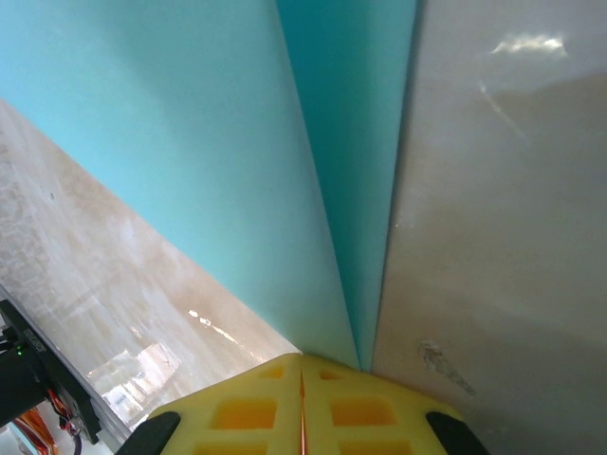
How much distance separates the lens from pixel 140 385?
7.63 inches

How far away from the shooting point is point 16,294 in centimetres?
34.8

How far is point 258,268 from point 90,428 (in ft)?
1.105

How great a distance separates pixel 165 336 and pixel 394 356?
10.3 centimetres

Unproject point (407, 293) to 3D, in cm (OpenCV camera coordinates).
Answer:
(1.8, 1.1, 6.4)

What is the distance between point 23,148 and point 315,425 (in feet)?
0.604

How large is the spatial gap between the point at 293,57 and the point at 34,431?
89.7 cm

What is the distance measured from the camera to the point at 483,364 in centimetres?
6.0

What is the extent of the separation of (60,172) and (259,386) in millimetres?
130

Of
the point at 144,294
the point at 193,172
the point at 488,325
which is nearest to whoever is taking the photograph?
the point at 488,325

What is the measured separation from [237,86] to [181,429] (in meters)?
0.058

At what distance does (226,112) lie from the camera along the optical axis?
70 millimetres

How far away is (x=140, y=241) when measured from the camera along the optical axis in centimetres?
12.5

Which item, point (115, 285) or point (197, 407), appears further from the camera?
point (115, 285)

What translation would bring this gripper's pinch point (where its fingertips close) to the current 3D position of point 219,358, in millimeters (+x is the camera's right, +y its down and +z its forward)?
(-28, 6, 28)

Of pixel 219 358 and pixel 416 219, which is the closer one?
pixel 416 219

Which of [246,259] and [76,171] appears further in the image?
[76,171]

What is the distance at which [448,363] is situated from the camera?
0.064m

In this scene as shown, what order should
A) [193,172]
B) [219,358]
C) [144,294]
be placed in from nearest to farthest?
[193,172] → [219,358] → [144,294]

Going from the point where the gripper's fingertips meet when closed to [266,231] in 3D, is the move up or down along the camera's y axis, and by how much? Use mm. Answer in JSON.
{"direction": "up", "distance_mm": 35}

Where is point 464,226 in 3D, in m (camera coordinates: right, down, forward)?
(0.023, -0.001, 0.053)

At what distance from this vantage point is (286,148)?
0.213 feet

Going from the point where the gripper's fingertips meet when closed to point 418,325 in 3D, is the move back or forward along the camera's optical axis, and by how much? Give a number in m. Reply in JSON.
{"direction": "back", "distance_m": 0.028}

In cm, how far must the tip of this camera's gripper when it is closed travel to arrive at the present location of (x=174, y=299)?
5.6

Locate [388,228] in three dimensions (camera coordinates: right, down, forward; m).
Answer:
(0.014, 0.000, 0.061)

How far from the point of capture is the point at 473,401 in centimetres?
6.4

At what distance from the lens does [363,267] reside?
2.60 inches
